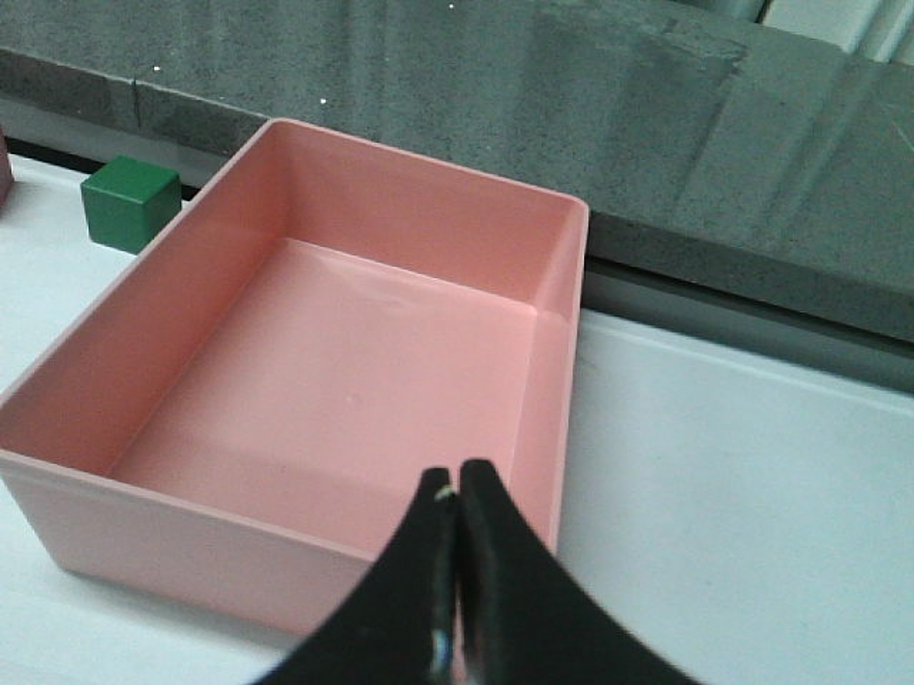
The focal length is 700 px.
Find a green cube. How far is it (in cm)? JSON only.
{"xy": [132, 196], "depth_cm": 49.8}
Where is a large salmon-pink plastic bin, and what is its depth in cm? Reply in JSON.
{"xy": [350, 320], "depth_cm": 51.0}
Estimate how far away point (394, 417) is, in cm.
45.1
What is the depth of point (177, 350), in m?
0.432
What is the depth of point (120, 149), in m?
0.566
